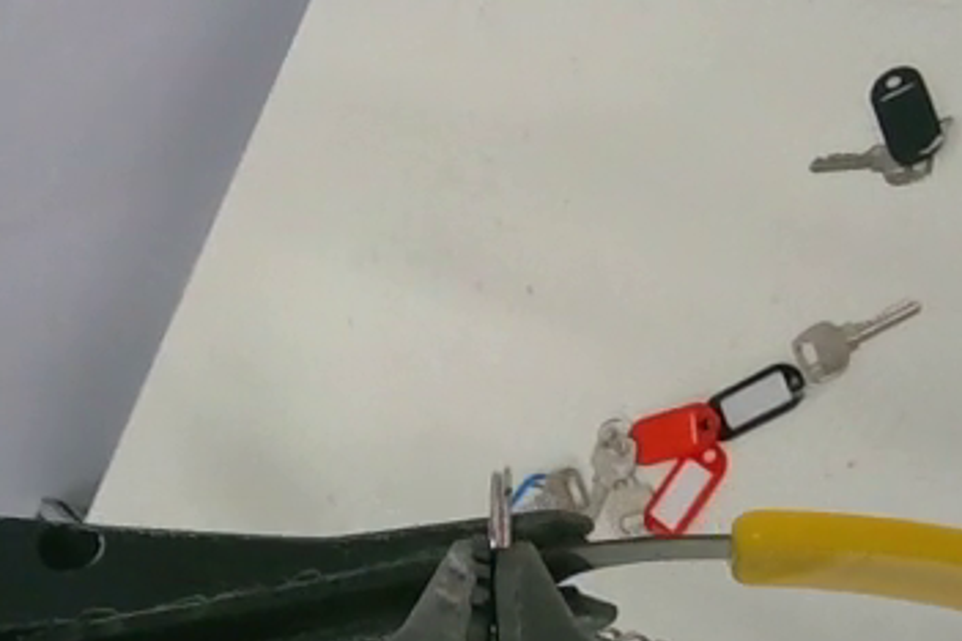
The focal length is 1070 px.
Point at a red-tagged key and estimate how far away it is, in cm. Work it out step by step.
Pixel: (670, 436)
Endpoints: (635, 442), (718, 424)
Span in pixels = √((718 - 635)² + (442 - 424)²) = 85 px
Actual span ≈ 3.8 cm
Distance from the camera = focal length · actual span / span in pixels = 1070 · 3.8 / 85 = 47.8 cm
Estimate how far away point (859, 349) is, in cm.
43.2
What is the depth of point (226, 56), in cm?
76.4
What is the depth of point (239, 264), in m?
0.704
